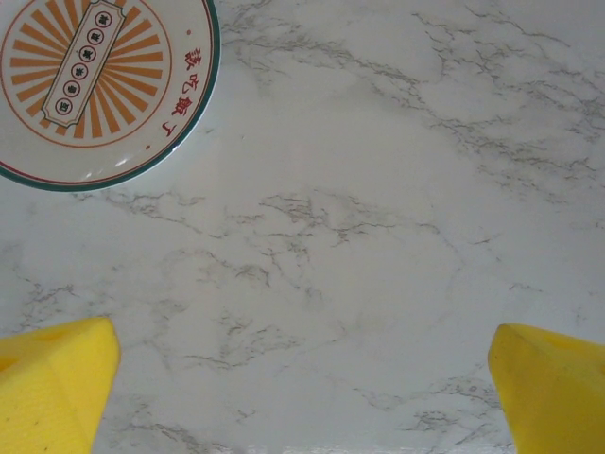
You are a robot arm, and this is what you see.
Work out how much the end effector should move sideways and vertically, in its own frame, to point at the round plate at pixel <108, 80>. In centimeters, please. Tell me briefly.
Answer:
It's 14.7cm left and 3.2cm up in the gripper's frame.
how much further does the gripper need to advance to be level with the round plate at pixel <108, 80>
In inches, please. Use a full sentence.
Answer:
In the pointing direction, the distance still to close between the jaws and the round plate at pixel <108, 80> is 8.5in.
